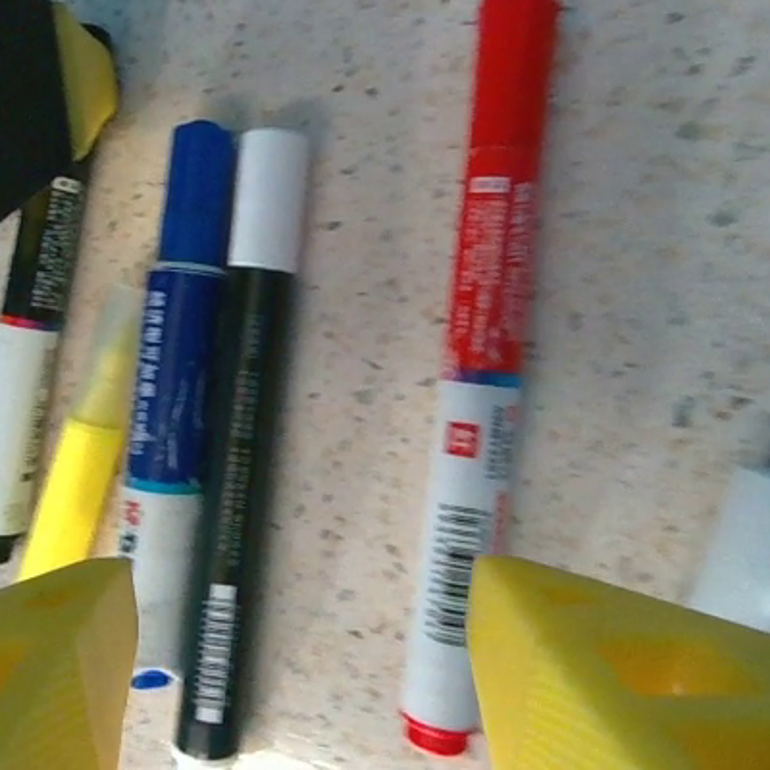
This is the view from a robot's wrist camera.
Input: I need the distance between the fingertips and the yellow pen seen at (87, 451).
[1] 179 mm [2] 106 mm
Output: [2] 106 mm
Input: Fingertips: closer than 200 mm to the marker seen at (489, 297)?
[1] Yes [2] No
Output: [1] Yes
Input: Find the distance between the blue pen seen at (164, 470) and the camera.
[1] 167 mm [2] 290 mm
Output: [1] 167 mm
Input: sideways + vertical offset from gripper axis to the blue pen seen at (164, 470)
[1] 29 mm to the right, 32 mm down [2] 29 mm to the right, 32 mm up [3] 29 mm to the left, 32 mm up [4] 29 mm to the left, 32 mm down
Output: [4] 29 mm to the left, 32 mm down
